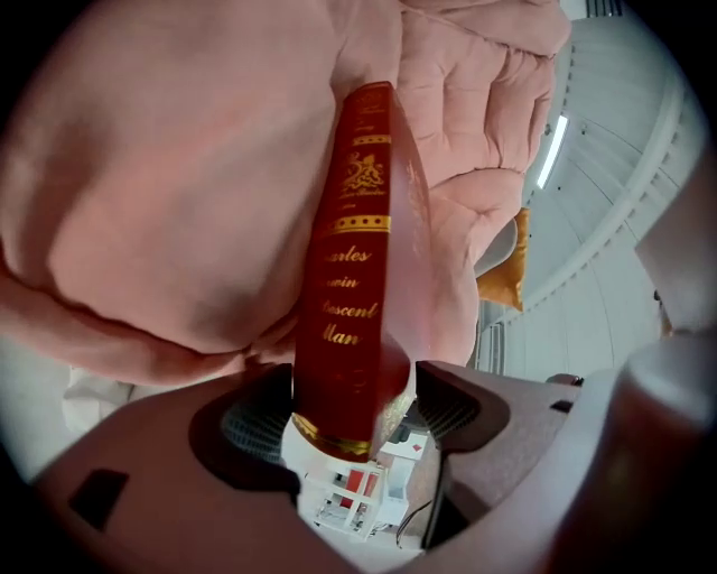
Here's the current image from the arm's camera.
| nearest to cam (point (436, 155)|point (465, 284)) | point (465, 284) |
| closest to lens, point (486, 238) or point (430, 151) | point (430, 151) |
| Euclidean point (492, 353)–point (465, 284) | 408cm |
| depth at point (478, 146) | 29cm |
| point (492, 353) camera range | 291cm |
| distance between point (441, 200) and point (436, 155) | 10cm |
